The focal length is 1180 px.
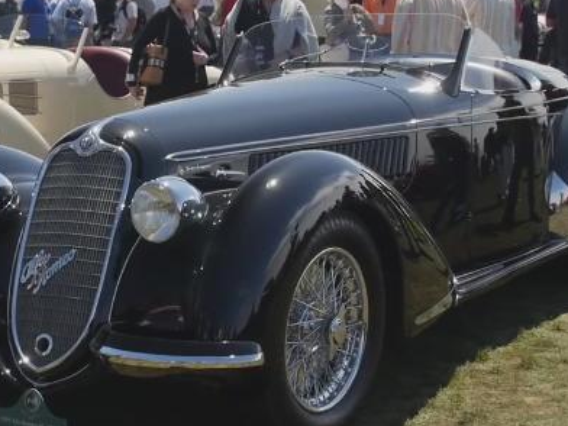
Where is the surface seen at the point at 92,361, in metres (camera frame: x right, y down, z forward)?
(-0.67, 0.52, 4.07)

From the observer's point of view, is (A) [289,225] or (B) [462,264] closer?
(A) [289,225]

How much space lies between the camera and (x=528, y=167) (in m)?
6.25

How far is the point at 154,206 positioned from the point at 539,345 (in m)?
2.44

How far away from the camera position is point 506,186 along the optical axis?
6.05 metres

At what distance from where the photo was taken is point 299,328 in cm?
424

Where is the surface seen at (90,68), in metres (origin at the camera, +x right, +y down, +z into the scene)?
(-1.70, -1.27, 10.33)

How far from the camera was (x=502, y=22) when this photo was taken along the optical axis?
10.6 meters

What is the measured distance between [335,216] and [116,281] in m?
0.82

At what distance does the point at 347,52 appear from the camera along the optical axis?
6.27 metres

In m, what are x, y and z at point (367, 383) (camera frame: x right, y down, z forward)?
(0.32, 0.65, 4.56)

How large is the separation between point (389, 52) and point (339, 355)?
7.58ft

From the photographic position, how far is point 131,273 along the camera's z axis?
412cm

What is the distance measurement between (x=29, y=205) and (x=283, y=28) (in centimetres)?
214

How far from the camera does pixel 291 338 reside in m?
4.20

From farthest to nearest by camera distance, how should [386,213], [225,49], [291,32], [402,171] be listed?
[225,49] > [291,32] > [402,171] > [386,213]

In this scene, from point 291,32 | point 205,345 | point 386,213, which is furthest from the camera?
point 291,32

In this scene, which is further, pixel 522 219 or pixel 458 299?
pixel 522 219

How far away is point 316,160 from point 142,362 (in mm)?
1075

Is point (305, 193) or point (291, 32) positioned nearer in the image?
point (305, 193)

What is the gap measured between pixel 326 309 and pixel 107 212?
0.88 meters

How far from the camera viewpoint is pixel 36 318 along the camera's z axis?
4218 millimetres

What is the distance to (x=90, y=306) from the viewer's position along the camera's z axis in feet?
13.5
